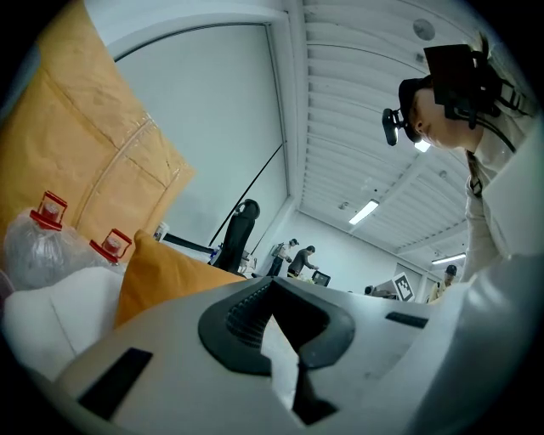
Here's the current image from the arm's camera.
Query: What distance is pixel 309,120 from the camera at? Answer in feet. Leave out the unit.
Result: 5.9
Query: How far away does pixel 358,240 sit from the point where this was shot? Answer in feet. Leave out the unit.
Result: 12.3
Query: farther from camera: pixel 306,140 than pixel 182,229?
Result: yes
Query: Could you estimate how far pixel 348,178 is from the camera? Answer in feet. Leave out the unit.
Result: 7.9
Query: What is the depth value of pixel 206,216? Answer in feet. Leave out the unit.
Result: 4.2
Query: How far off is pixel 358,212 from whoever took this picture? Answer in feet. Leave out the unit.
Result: 8.4
